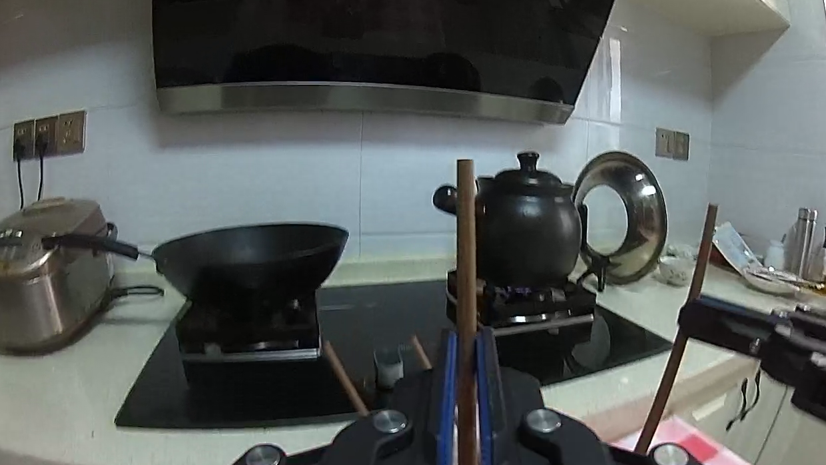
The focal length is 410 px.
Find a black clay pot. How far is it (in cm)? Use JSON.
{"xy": [529, 224], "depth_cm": 63.8}
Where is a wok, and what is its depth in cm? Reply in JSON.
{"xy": [277, 263], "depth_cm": 45.1}
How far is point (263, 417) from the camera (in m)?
0.380
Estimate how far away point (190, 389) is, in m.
0.398
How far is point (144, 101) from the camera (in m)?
0.643
